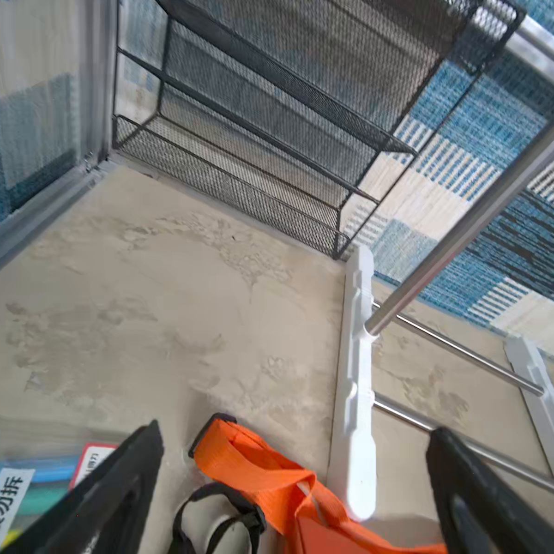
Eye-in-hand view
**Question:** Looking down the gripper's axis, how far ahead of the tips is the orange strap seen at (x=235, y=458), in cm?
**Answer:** 9.6cm

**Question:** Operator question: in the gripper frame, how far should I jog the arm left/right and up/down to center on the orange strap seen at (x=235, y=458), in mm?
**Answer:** left by 49mm, down by 152mm

